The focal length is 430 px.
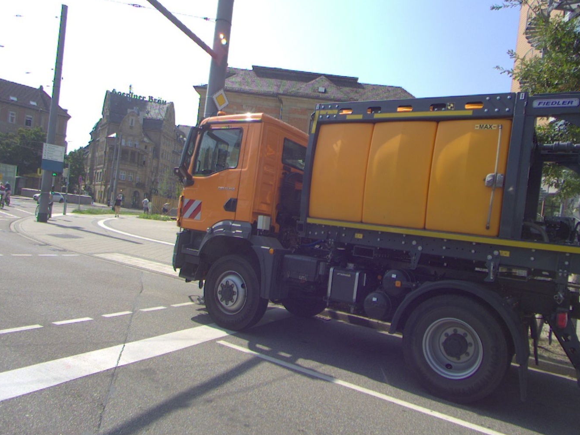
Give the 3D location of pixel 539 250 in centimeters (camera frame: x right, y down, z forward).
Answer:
(235, 30, 397)

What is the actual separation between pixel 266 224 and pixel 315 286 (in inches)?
42.1

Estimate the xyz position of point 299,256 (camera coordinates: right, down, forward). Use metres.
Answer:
(0.13, 0.52, 5.89)

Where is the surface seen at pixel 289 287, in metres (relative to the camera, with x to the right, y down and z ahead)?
(0.00, 0.91, 5.74)

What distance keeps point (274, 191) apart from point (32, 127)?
89792 millimetres

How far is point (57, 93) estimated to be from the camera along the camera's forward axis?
21634mm

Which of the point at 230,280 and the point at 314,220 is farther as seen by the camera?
the point at 230,280

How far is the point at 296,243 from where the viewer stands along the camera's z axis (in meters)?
6.69

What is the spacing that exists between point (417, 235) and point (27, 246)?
40.3ft

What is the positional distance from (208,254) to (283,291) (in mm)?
1363

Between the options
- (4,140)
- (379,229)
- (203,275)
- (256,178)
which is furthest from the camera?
(4,140)

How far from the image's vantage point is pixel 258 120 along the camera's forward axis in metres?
6.03

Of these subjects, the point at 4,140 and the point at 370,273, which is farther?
the point at 4,140

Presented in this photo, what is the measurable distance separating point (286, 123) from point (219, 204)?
1.53 meters

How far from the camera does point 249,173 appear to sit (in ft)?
19.8

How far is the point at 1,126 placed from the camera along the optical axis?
77644 millimetres

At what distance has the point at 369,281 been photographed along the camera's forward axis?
17.0 ft

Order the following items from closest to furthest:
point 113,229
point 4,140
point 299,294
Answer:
point 299,294 < point 113,229 < point 4,140

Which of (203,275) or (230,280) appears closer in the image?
(230,280)

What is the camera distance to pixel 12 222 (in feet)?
66.6

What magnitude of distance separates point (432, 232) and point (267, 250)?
2.13m

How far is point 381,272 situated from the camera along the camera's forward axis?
5142 millimetres

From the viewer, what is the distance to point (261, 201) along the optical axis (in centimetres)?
602
